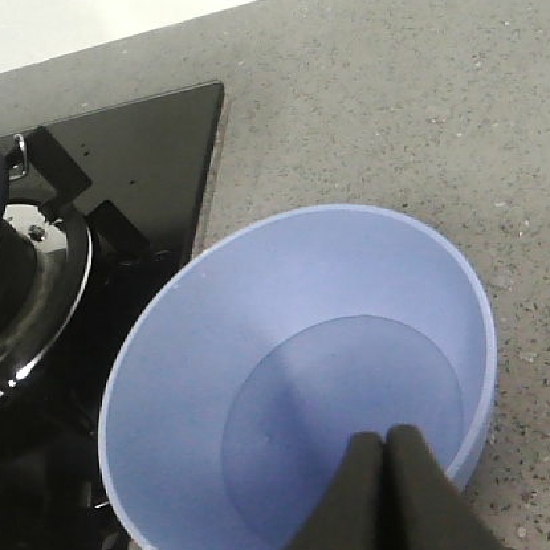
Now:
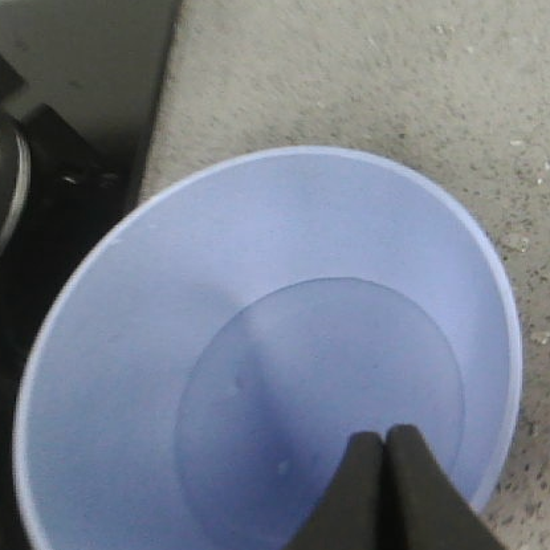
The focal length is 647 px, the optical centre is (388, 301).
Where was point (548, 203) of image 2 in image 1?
[528, 250]
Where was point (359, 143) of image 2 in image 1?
hidden
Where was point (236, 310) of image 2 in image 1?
[271, 347]
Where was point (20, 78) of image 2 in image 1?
[89, 180]
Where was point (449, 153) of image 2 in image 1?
[445, 216]
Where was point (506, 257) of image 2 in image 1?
[496, 295]
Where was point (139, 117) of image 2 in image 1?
[187, 205]
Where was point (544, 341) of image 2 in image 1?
[530, 359]
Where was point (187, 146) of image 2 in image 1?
[227, 225]
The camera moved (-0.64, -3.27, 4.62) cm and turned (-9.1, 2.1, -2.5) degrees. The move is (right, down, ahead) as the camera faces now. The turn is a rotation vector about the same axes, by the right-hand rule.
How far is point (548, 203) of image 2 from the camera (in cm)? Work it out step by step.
Same point in image 1: (528, 250)
Lens distortion: small
Without the rotation = (528, 250) rotated by (9.1, -2.1, 2.5) degrees = (511, 151)
Shift in y = 151 − 203 = -52 px
Pixels from centre = 151 − 301 = -150 px
Depth = (focal length × move down − pixels from centre × move ahead) / shift = (647 × (-3.27) − (-150) × 4.62) / (-52) = (-2115.69 − (-693)) / (-52) = -1422.69 / (-52) = 27.4 cm
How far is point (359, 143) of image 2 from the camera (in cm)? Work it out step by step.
Same point in image 1: hidden, so can't triangulate
Depth ≈ 30.3 cm
